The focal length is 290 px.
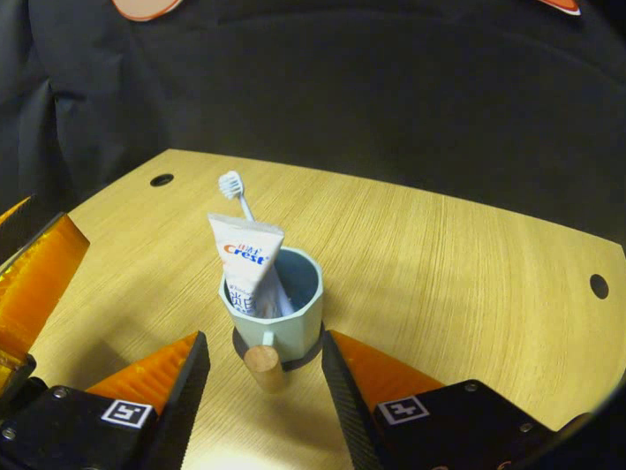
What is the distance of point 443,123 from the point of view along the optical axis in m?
0.28

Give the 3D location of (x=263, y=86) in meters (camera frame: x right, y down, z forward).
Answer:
(-0.057, -0.223, 0.326)

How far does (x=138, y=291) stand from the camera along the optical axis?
239mm

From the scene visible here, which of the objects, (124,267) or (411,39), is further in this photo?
(124,267)

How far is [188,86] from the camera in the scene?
1.180 feet

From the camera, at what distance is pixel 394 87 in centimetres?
26.8

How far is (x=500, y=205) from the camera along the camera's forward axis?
334mm

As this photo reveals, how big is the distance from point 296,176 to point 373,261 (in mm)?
185

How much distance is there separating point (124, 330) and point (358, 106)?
371 millimetres

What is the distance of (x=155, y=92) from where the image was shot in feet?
1.26

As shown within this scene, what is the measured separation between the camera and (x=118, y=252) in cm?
28.0

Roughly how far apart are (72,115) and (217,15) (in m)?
0.54

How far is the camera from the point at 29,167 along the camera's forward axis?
0.38 metres

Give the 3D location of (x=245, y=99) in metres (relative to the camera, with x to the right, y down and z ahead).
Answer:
(-0.090, -0.220, 0.356)

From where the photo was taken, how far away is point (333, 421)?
0.499ft

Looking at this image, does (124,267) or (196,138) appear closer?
(124,267)

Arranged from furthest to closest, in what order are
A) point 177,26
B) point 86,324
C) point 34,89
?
point 34,89 → point 177,26 → point 86,324

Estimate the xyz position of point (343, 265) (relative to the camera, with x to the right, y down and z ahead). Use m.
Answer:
(0.028, 0.031, 0.257)

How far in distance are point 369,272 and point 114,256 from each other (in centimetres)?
28.2

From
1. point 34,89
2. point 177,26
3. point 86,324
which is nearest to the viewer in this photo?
point 86,324

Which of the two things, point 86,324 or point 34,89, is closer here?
point 86,324

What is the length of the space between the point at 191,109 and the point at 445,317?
1.571ft

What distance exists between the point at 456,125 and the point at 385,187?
0.13 meters
